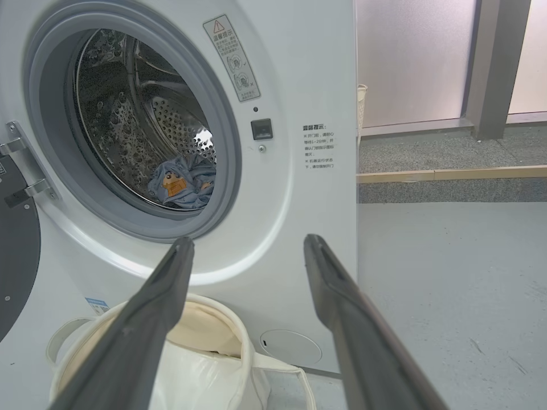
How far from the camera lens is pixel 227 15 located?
0.25 metres

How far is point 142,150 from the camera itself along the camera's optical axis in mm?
689

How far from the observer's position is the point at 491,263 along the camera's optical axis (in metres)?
0.71

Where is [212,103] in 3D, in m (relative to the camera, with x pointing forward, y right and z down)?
(0.299, -0.067, -0.110)

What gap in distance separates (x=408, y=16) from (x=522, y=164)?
60.7 centimetres

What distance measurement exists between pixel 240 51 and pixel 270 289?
0.31m

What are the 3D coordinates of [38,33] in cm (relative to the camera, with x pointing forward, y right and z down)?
(29.9, -28.1, -20.7)

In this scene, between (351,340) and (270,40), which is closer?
(351,340)

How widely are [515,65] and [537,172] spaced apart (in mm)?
352

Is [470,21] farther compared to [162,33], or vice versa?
[470,21]

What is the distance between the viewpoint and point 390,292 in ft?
2.24

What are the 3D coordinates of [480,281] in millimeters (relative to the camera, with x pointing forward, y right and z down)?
(678, 475, 176)

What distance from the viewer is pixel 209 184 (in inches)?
20.72

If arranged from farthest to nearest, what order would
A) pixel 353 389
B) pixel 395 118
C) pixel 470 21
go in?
pixel 395 118
pixel 470 21
pixel 353 389

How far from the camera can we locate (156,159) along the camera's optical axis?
71.6 cm

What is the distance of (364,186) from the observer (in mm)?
972

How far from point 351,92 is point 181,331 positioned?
48.0 centimetres

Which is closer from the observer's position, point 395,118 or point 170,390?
point 170,390

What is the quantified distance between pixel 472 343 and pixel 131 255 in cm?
66.7

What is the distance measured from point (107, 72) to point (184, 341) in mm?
570

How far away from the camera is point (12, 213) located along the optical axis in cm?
39.3

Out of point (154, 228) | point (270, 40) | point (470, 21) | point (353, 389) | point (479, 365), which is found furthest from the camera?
point (470, 21)

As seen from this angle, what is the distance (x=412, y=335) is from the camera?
58.6cm
